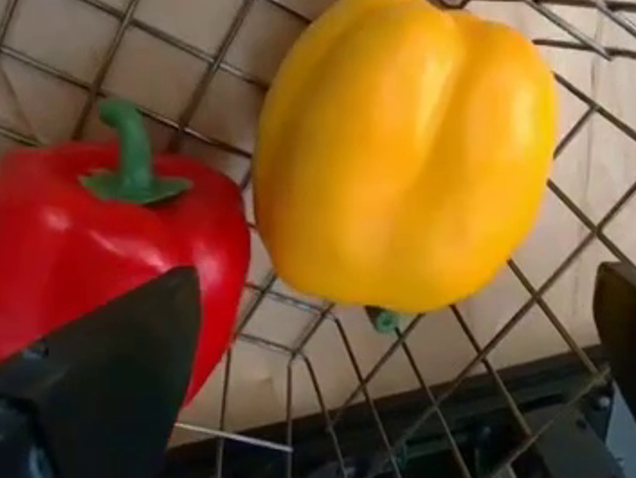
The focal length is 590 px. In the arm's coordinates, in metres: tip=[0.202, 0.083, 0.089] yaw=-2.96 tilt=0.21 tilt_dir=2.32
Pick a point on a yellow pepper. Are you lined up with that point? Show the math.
Yellow pepper: pixel (404, 148)
Where the gripper would land: (369, 210)
Gap right in the picture: about 0.009 m
Gap up in the picture: about 0.014 m
Picture right, in the arm's axes = (cos(yaw), sin(yaw)) = (cos(-2.96), sin(-2.96)) = (-0.984, -0.181)
Picture up, in the arm's axes = (-sin(yaw), cos(yaw)) = (0.181, -0.984)
Move = gap right * picture right + gap up * picture up = 0.009 * (-0.984, -0.181) + 0.014 * (0.181, -0.984) = (-0.006, -0.015) m
New position = tip + move = (0.202, 0.083) + (-0.006, -0.015) = (0.196, 0.068) m
Length of the move = sqrt((-0.006)^2 + (-0.015)^2) = 0.016 m
Lined up (within 0.02 m)? 0.016 < 0.02, so yes
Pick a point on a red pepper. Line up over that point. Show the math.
Red pepper: pixel (94, 255)
Where the gripper would land: (369, 210)
Gap right in the picture: about -0.062 m
Gap up in the picture: about -0.005 m
Picture right, in the arm's axes = (cos(yaw), sin(yaw)) = (cos(-2.96), sin(-2.96)) = (-0.984, -0.181)
Picture up, in the arm's axes = (-sin(yaw), cos(yaw)) = (0.181, -0.984)
Move = gap right * picture right + gap up * picture up = -0.062 * (-0.984, -0.181) + (-0.005) * (0.181, -0.984) = (0.060, 0.016) m
New position = tip + move = (0.202, 0.083) + (0.060, 0.016) = (0.262, 0.099) m
Length of the move = sqrt(0.060^2 + 0.016^2) = 0.062 m
Lined up already (within 0.02 m)? 0.062 >= 0.02, so no
